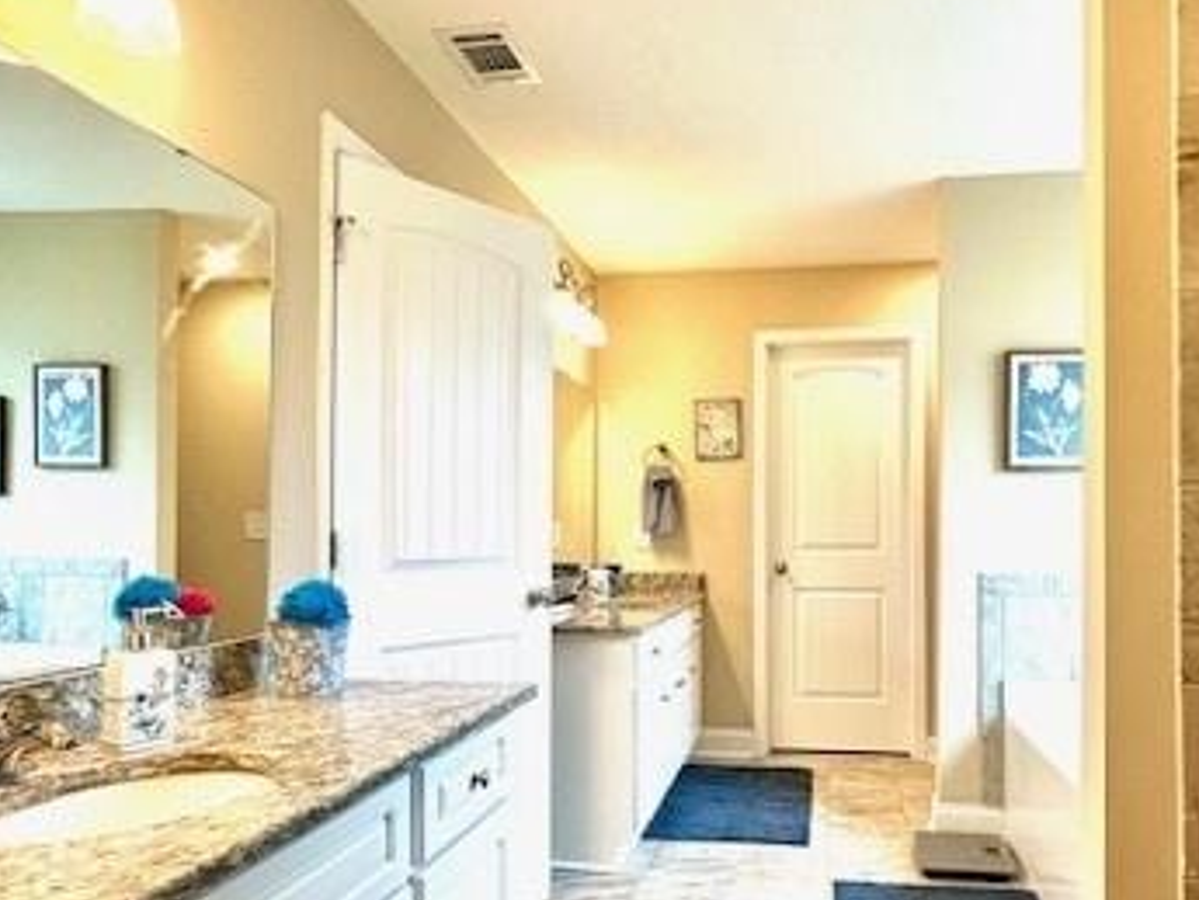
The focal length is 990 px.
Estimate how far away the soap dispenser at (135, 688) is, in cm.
160.4
